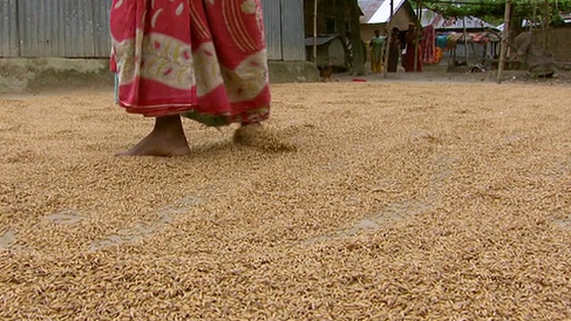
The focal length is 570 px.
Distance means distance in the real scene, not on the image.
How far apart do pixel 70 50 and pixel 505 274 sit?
6.67 metres

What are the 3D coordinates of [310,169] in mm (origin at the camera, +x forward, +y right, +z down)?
(1978, 85, 30)

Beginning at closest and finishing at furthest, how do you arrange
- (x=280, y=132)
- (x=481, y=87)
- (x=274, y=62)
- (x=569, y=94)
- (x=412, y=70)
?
(x=280, y=132) → (x=569, y=94) → (x=481, y=87) → (x=274, y=62) → (x=412, y=70)

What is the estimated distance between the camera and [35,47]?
647cm

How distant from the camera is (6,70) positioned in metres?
6.08

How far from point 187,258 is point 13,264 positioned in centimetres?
33

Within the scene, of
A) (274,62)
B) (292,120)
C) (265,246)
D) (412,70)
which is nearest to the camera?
(265,246)

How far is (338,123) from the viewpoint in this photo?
10.6ft

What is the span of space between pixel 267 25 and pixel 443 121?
683 centimetres

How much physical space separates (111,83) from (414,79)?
5.72 m

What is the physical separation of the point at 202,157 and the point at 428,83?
6.89 metres

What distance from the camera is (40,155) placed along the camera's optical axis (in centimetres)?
212

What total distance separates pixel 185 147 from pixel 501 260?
131 cm

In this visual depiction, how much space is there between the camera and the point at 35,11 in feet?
21.1

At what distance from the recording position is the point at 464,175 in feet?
6.35

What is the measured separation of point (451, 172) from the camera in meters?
1.98

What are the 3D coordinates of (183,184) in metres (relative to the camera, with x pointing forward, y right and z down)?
(1.74, -0.32, 0.07)

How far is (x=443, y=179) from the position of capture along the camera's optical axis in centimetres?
188

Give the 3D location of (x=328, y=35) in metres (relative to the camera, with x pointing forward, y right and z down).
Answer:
(15.70, 1.20, -3.46)

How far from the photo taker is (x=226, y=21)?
2.17m

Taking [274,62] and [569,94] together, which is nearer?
[569,94]

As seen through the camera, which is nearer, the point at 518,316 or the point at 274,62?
the point at 518,316
